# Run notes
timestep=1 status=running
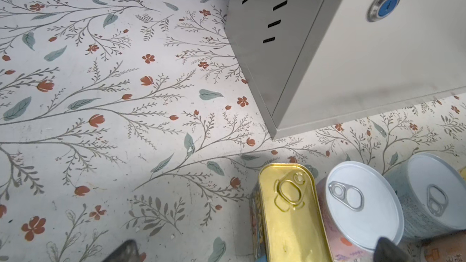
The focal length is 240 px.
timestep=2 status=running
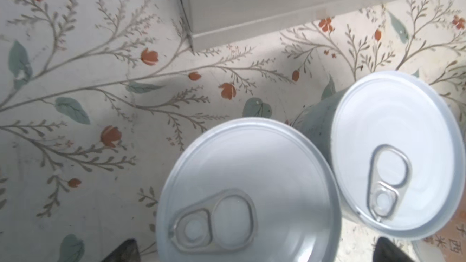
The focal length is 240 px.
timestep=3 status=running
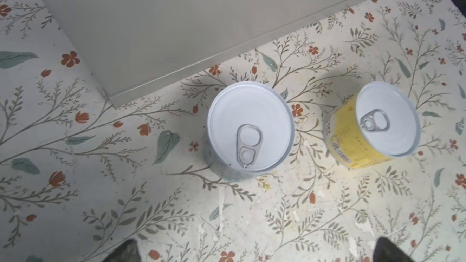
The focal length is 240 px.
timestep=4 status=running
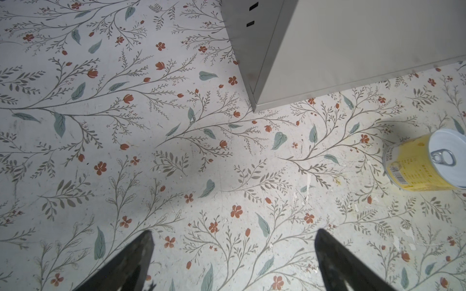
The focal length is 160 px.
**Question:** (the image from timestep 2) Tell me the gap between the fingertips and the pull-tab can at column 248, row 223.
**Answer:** Approx. 1 centimetre.

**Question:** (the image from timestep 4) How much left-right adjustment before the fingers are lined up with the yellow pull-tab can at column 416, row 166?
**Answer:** Right: 25 centimetres.

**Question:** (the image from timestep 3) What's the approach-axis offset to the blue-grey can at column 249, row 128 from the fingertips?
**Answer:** Approx. 11 centimetres.

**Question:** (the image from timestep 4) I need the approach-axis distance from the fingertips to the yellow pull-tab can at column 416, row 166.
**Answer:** Approx. 12 centimetres.

